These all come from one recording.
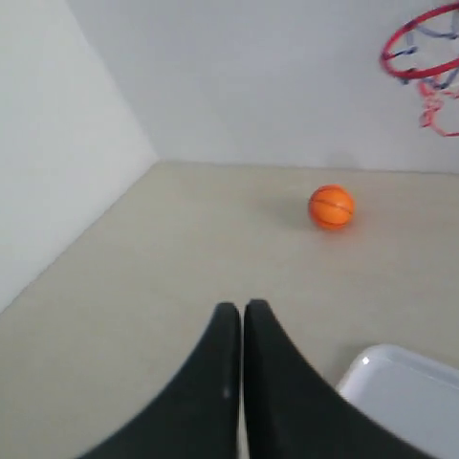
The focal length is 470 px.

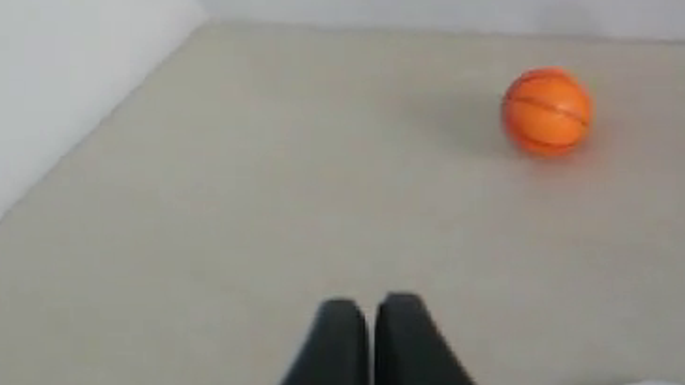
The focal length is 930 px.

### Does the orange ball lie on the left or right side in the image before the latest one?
Right.

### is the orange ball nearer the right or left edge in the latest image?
Right.

